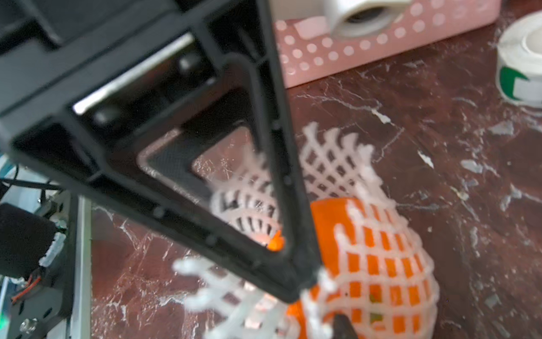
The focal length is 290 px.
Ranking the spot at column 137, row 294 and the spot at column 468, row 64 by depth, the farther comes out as the spot at column 137, row 294.
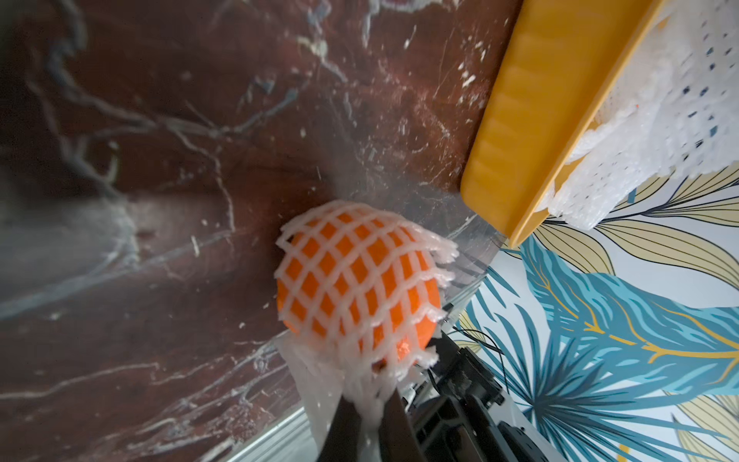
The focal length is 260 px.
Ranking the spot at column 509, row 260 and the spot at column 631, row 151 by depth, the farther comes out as the spot at column 509, row 260.
